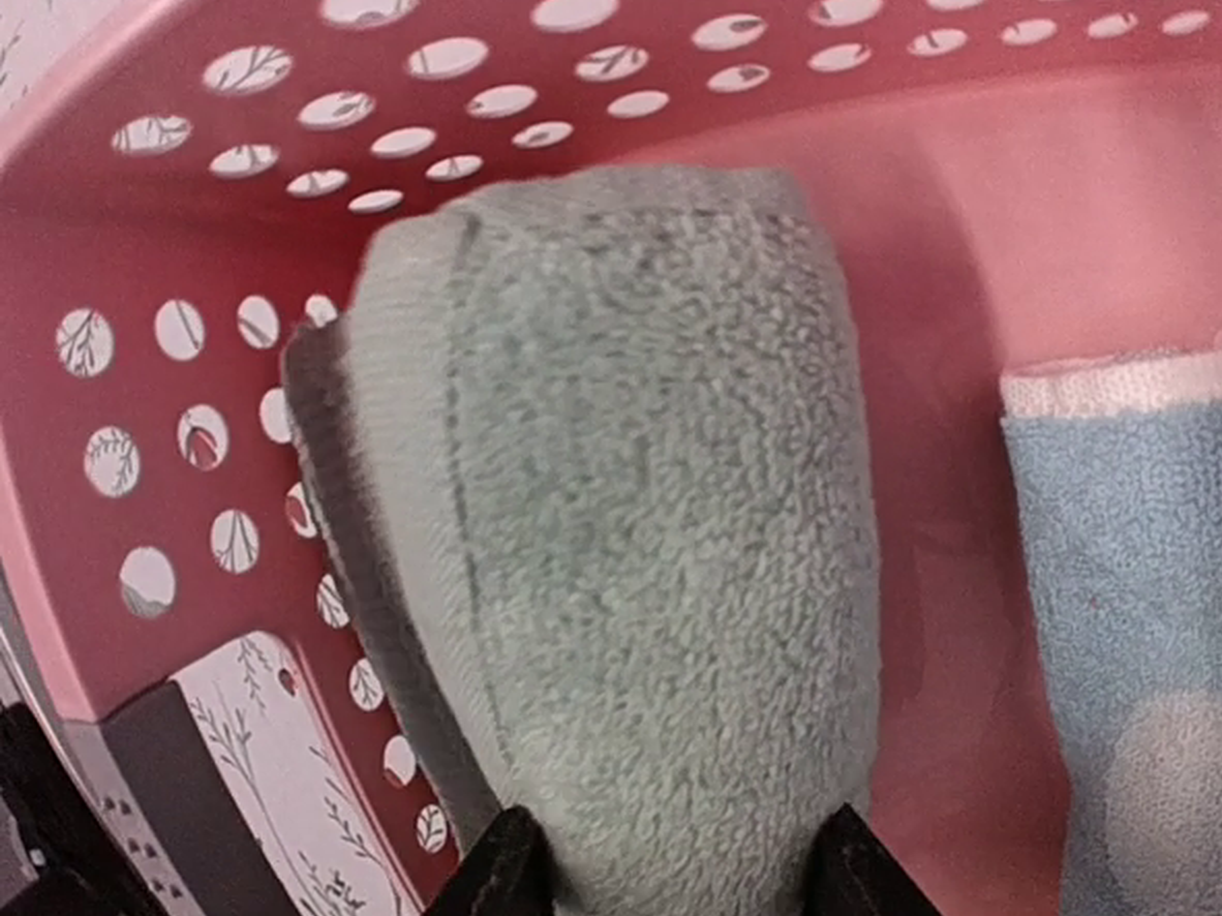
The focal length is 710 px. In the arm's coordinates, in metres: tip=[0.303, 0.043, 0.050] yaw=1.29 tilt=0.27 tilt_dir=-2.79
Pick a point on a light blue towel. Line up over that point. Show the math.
Light blue towel: at (1169, 472)
Going straight down, the gripper lands at: (674, 836)
Offset right in the image ≈ 0.064 m
Offset up in the image ≈ 0.054 m
Image right, in the arm's axes = (cos(yaw), sin(yaw)) = (cos(1.29), sin(1.29)) = (0.277, 0.961)
Image up, in the arm's axes = (-sin(yaw), cos(yaw)) = (-0.961, 0.277)
Move = offset right × image right + offset up × image up = 0.064 × (0.277, 0.961) + 0.054 × (-0.961, 0.277) = (-0.034, 0.076) m
Target = tip + move = (0.303, 0.043) + (-0.034, 0.076) = (0.269, 0.119) m
Length of the move = √((-0.034)² + 0.076²) = 0.083 m
Lined up before moving (within 0.02 m)? 0.083 ≥ 0.02, so no
